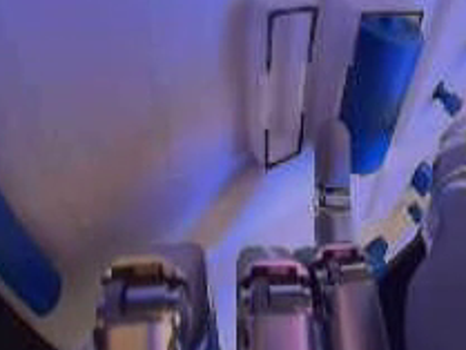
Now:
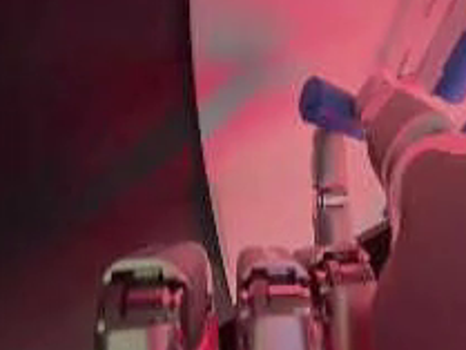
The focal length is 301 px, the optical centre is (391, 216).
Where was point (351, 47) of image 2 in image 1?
[180, 152]
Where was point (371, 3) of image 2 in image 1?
[180, 82]
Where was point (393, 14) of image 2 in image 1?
[227, 82]
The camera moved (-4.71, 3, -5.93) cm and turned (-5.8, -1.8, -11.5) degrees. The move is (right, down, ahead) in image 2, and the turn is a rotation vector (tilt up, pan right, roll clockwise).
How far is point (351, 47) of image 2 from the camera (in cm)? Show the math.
In image 1: (180, 152)
Lens distortion: too large to triangulate
Estimated depth ≈ 15.3 cm
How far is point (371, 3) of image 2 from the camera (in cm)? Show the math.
In image 1: (180, 82)
Lens distortion: too large to triangulate
Estimated depth ≈ 13.7 cm
